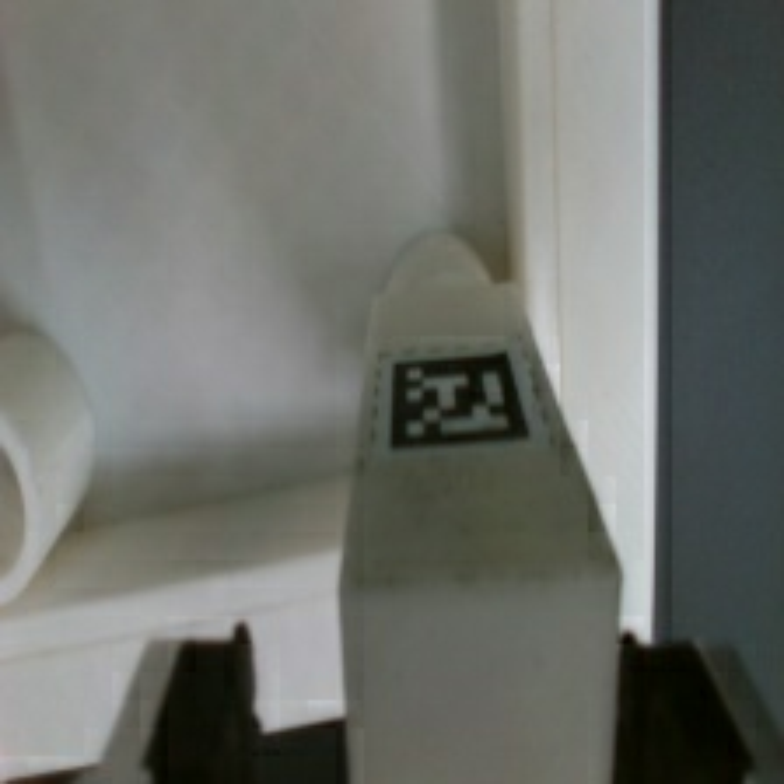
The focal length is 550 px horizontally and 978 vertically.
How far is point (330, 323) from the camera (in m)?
0.149
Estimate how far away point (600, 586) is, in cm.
6.2
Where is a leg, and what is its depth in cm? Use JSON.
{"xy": [474, 561], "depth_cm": 6.4}
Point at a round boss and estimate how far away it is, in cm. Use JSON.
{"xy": [29, 456], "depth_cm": 13.0}
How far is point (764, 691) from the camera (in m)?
0.172
